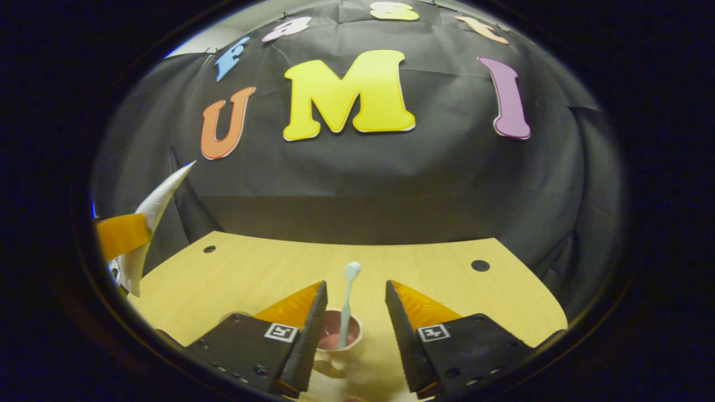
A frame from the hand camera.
1. does the camera sit more than 20 centimetres from pixel (x=402, y=238)
Answer in JSON.
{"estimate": true}
2. What's the range from the camera to pixel (x=354, y=147), in cm? Answer in JSON.
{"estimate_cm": 43.0}
3. Tell me the distance from the camera to pixel (x=272, y=133). Measure in cm. Answer in JSON.
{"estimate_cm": 45.4}
4. How far is pixel (x=232, y=270) from where the picture was taken, in cm? Answer in JSON.
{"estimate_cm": 39.8}
5. Need to know the nearer one: pixel (x=284, y=106) or pixel (x=445, y=287). Answer in JSON.
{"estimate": "pixel (x=445, y=287)"}
6. depth of pixel (x=486, y=249)
Measure in cm. Answer in JSON.
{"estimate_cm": 45.9}
7. What is the Euclidean distance between pixel (x=354, y=147) and pixel (x=445, y=287), in cm? Answer in JSON.
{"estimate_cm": 43.6}
